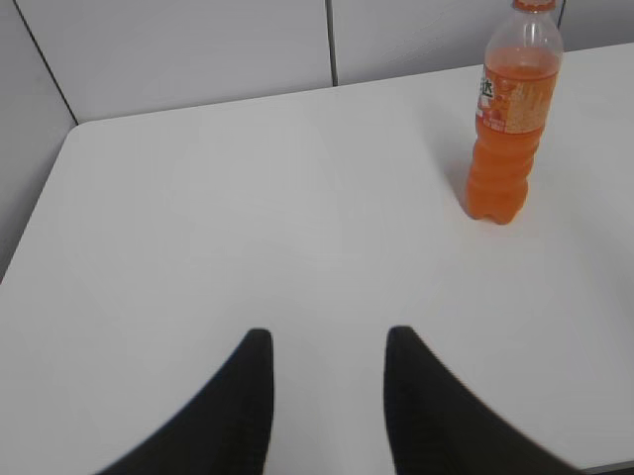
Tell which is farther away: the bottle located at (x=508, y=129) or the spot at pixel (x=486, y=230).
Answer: The spot at pixel (x=486, y=230)
